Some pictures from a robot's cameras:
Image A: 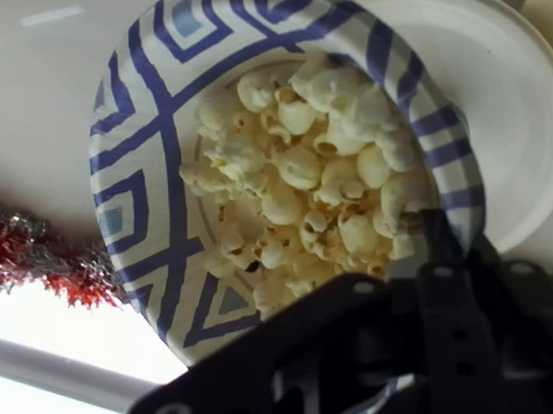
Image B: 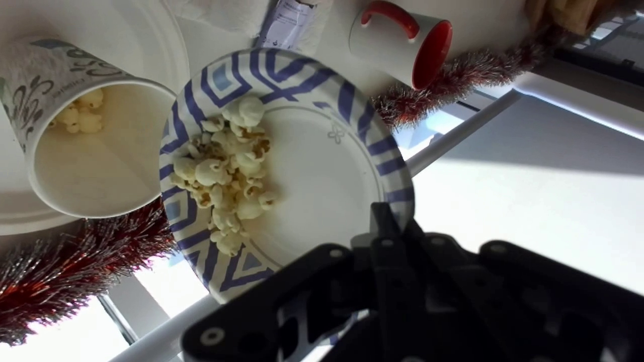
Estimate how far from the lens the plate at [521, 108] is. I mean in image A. It's about 368 millimetres away.
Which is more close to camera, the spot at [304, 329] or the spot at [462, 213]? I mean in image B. The spot at [304, 329].
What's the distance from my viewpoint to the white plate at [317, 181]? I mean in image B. Approximately 198 millimetres.
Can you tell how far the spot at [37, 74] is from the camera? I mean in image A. Its depth is about 516 millimetres.
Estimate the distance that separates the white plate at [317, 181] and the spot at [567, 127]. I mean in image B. Somewhere around 988 millimetres.
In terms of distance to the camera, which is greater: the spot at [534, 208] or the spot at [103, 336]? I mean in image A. The spot at [103, 336] is further away.
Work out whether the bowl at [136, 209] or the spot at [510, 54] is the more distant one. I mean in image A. My answer is the spot at [510, 54].
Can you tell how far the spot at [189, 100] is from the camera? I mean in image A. 213 millimetres or so.
